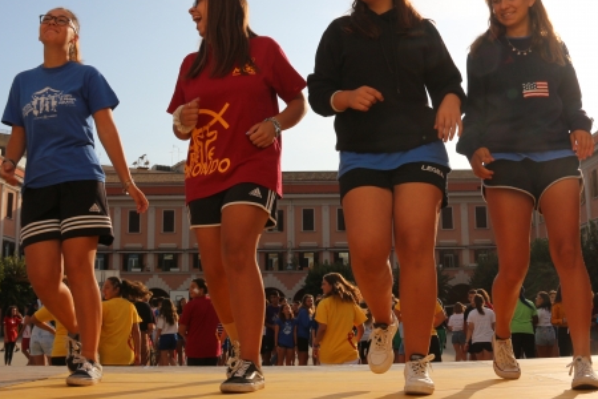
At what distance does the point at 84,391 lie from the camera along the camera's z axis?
3920mm

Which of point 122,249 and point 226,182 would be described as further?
point 122,249

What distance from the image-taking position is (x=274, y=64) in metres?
4.44

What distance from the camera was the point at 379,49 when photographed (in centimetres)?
410

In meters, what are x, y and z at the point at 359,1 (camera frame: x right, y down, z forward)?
(0.31, -1.01, 4.30)

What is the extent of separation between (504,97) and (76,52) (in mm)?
2566

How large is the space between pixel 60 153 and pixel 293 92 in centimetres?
133

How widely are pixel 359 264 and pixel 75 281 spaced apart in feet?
5.27

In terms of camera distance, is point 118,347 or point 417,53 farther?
point 118,347

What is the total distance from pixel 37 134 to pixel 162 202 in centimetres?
6608

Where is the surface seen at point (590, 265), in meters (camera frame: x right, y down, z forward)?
(13.85, 3.12, 39.48)

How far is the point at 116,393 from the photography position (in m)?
3.88

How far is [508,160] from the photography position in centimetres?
415

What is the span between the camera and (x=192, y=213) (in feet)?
14.5

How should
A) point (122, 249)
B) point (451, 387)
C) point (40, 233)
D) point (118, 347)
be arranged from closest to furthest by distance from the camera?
point (451, 387), point (40, 233), point (118, 347), point (122, 249)

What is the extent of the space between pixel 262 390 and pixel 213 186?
1.05 metres

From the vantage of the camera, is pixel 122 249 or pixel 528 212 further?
pixel 122 249

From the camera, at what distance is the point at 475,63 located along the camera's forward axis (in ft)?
14.4

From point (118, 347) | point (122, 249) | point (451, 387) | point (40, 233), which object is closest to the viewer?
point (451, 387)

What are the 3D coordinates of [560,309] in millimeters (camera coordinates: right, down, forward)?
(4355, 1828, 13877)

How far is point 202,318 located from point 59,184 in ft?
22.4

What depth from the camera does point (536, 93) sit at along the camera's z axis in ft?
13.8

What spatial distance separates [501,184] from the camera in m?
4.14
